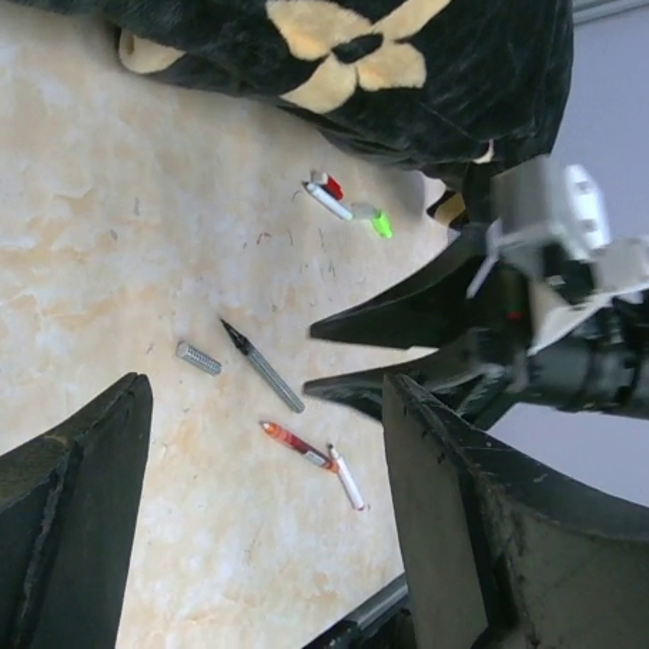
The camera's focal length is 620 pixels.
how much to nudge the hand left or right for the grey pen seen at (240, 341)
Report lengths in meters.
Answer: Best guess: 0.018 m left.
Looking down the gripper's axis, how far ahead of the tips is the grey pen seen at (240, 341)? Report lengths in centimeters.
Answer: 17.4 cm ahead.
